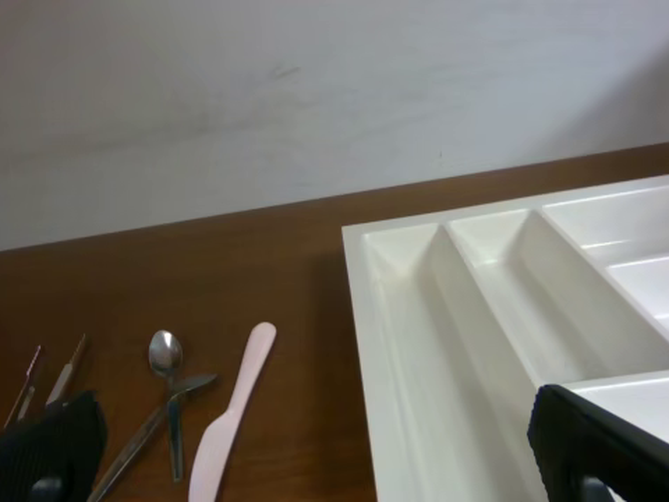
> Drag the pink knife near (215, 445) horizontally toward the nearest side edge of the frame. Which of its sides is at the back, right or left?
right
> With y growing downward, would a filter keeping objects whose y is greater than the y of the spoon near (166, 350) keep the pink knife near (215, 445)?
yes
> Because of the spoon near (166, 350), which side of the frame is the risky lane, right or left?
left
